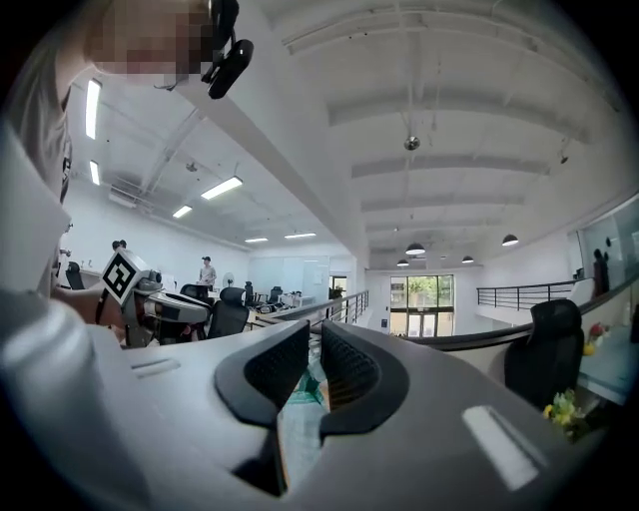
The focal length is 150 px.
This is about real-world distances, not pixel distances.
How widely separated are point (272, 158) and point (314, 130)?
992 millimetres

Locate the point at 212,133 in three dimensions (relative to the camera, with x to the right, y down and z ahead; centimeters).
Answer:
(-195.1, -216.6, 202.1)

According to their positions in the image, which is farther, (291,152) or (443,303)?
(443,303)

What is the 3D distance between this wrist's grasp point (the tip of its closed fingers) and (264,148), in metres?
1.22

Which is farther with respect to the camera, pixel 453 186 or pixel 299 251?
pixel 299 251

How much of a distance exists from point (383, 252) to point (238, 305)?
22.643ft

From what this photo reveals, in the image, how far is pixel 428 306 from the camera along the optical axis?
581.1 cm

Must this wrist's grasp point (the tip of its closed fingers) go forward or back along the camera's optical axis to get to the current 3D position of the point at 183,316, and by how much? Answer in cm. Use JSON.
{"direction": "forward", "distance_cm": 7.4}

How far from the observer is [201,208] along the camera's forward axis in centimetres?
485.7

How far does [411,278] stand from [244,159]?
25.268ft

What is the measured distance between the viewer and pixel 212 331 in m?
1.26

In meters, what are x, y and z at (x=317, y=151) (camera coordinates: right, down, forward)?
(-0.015, -1.225, 1.669)

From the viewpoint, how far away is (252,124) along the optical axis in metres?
0.74

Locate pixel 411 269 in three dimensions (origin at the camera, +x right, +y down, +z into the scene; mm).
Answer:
(4266, 881, 6234)

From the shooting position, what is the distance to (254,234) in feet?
22.94

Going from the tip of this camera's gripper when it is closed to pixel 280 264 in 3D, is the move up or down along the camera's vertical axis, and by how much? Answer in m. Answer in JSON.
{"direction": "down", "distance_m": 0.560}

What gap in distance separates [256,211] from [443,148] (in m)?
5.75

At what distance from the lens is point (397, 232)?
18.261ft

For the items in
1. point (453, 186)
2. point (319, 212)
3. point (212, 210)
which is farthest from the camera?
point (212, 210)

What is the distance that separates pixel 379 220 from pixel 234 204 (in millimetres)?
5152

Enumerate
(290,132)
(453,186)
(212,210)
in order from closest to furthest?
1. (290,132)
2. (453,186)
3. (212,210)

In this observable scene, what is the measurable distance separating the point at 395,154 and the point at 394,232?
3573 mm

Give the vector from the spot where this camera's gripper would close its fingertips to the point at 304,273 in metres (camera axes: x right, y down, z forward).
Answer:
(-0.562, 0.881, 5.889)

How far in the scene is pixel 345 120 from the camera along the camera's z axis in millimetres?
1809

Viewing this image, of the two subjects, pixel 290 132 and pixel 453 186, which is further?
pixel 453 186

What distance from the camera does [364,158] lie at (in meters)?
2.79

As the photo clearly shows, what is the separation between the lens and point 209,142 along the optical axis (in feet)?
7.24
